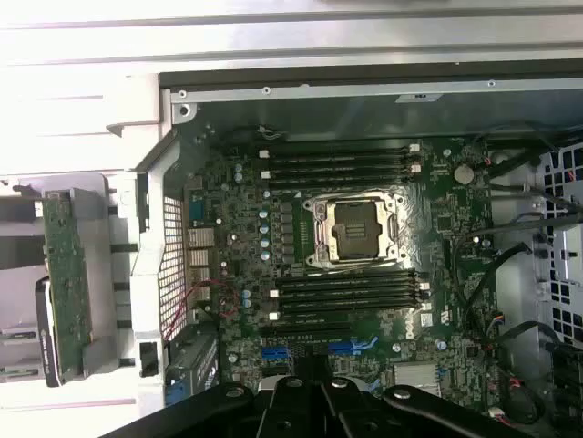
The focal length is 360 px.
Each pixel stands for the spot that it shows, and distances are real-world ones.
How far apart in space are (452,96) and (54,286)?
0.34 metres

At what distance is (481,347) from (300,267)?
0.20 metres

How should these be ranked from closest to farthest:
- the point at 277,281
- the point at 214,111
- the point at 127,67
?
the point at 214,111
the point at 277,281
the point at 127,67

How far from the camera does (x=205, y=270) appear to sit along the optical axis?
0.34 meters

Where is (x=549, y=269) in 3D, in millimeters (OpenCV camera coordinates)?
(263, 47, 360)

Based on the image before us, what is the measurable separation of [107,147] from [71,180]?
0.05 meters

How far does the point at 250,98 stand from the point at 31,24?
1.088ft

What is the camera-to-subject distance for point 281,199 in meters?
0.36

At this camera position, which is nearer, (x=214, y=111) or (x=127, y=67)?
(x=214, y=111)

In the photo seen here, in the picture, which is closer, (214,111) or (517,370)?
(214,111)

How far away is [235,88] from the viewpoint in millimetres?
213

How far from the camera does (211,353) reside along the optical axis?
0.32m

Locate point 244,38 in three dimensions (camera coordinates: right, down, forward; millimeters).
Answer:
(-49, -197, 382)

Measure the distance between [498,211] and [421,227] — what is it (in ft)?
0.28

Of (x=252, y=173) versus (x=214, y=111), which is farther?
(x=252, y=173)

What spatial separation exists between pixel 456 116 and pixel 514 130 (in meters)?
0.09

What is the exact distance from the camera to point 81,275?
13.38 inches

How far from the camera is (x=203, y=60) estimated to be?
1.252 feet

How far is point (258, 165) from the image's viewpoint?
0.36 metres

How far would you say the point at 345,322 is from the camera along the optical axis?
0.36 meters

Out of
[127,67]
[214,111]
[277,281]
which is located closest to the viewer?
[214,111]

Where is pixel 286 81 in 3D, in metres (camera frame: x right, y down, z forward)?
(-0.003, -0.085, 0.214)

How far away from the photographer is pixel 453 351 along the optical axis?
1.186 ft
